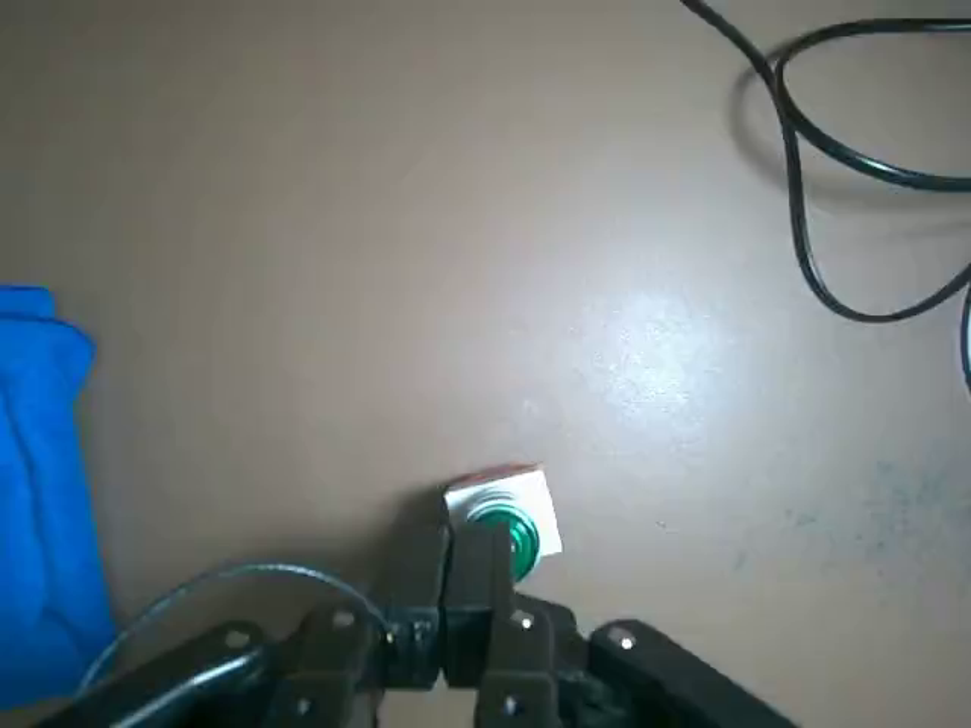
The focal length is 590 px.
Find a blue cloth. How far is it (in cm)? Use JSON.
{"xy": [46, 501], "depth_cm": 23.9}
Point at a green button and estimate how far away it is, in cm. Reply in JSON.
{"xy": [524, 549], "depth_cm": 18.0}
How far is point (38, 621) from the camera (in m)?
0.235
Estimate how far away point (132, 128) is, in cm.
26.3
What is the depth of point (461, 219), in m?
0.258
